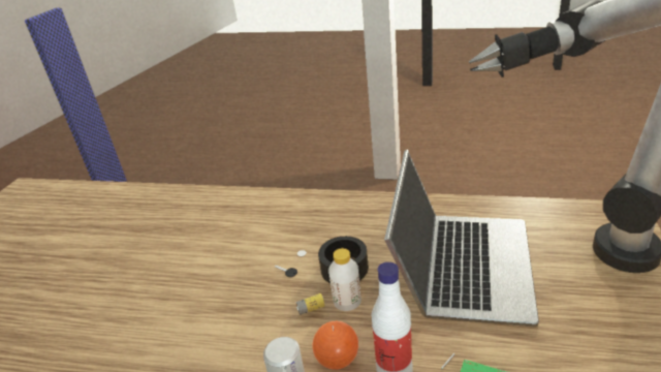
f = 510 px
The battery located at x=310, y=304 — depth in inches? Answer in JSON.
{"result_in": 38.6}
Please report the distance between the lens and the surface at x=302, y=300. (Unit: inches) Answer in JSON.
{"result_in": 38.9}
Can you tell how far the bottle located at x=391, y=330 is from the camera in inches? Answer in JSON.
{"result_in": 29.9}
